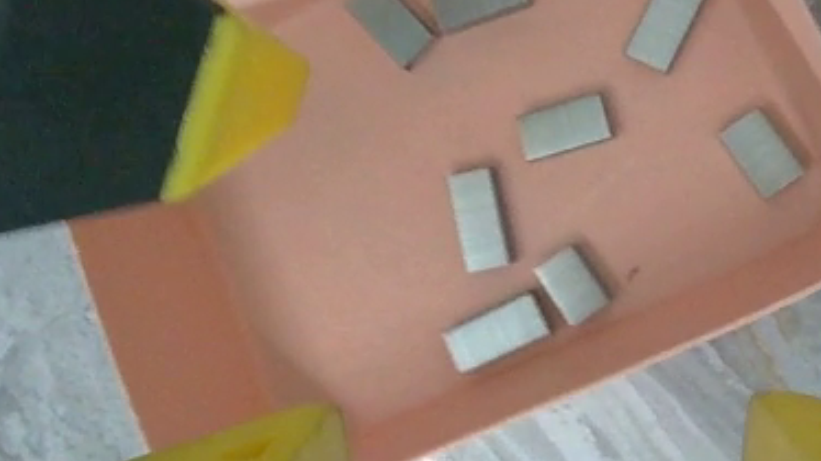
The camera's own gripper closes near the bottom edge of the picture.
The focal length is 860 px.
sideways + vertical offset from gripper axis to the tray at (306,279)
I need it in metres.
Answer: 0.066 m left, then 0.075 m down.
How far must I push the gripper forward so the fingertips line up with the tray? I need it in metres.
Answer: ~0.132 m.
